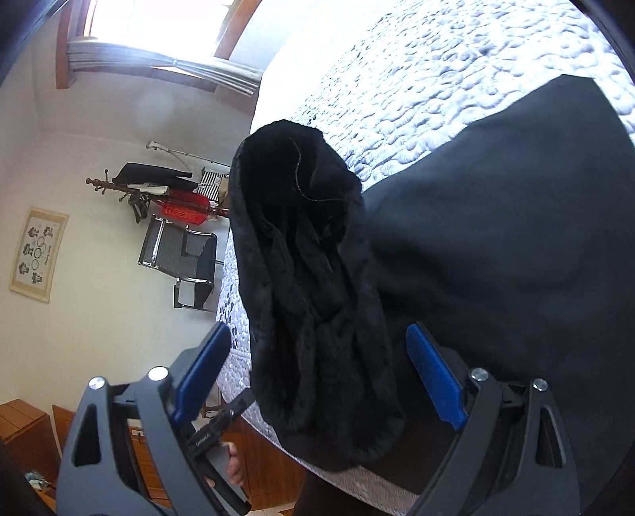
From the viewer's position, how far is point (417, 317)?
0.354ft

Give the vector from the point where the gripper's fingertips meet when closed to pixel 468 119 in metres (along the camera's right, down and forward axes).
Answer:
(0.123, -0.153, 0.018)

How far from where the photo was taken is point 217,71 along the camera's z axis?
1364 mm

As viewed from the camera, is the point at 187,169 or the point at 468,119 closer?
the point at 468,119

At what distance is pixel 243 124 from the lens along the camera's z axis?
6.782 ft

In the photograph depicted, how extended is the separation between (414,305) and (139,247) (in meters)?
2.320

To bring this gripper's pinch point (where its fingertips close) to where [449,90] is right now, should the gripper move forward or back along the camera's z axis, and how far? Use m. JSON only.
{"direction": "forward", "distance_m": 0.036}

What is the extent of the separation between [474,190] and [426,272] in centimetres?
4.5

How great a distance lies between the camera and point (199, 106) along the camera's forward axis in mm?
1761

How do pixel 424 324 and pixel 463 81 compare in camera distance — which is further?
pixel 463 81

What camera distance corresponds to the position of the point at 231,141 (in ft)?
7.255

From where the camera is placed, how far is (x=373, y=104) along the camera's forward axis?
27.3 centimetres

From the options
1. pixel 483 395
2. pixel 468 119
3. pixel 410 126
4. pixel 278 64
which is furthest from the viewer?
pixel 278 64

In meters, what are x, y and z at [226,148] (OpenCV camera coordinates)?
(-0.993, -1.197, 2.268)

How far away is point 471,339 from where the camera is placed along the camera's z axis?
0.083 m

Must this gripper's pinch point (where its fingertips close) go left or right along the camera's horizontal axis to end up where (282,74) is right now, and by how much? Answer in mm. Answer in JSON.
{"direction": "left", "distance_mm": 169}

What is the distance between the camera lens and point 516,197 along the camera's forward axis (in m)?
0.072

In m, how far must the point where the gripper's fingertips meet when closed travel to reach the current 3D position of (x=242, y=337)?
0.394

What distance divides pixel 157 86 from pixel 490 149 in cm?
256.6

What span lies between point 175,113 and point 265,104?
5.107 feet

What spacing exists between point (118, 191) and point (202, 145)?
997mm

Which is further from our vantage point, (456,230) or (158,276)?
(158,276)

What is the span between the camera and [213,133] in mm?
2064

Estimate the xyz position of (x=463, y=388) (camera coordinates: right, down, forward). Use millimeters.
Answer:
(47, 42, 60)

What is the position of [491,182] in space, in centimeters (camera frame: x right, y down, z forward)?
(7.5, -3.4, 8.2)

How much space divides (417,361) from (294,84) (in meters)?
0.878

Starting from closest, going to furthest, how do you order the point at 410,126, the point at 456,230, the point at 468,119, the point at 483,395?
the point at 483,395 → the point at 456,230 → the point at 468,119 → the point at 410,126
